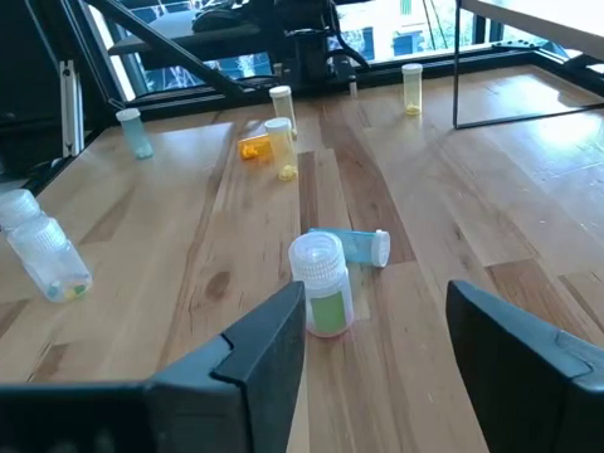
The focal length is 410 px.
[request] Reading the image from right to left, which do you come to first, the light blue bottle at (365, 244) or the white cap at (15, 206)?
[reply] the light blue bottle
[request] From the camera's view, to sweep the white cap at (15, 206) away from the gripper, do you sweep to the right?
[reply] no
